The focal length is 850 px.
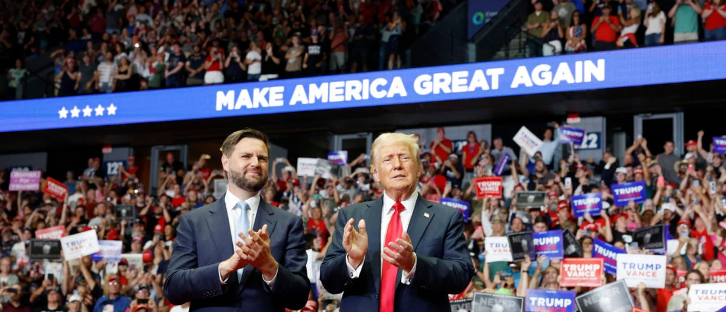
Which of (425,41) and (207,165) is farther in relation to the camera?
(207,165)

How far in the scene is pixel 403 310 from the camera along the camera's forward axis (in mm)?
3436

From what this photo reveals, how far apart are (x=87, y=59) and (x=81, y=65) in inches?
6.1

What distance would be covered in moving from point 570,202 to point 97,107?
28.4 feet

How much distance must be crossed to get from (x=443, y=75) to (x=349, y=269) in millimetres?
9546

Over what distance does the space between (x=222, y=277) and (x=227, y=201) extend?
1.34 feet

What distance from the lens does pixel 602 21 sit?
12.2 m

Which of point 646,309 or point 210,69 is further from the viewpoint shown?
point 210,69

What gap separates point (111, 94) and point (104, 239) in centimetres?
299

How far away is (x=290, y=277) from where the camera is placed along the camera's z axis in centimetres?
346

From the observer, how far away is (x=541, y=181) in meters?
11.7

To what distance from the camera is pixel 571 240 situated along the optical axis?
31.4 ft

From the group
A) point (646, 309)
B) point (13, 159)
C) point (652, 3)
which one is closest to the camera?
point (646, 309)

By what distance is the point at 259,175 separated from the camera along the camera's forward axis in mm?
3623

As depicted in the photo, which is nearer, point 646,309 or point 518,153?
point 646,309

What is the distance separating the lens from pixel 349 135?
1627cm

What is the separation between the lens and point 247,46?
15320 mm

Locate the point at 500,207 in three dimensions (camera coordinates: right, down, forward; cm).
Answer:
(182, 68, 1119)

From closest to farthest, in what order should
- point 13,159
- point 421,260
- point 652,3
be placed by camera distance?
point 421,260
point 652,3
point 13,159

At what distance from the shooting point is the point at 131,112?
48.8 feet

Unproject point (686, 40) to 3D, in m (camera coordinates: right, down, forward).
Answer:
(4.36, -1.55, 11.40)

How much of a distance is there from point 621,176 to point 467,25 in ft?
12.5

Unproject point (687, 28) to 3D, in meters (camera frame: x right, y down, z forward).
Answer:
(4.43, -1.74, 11.55)
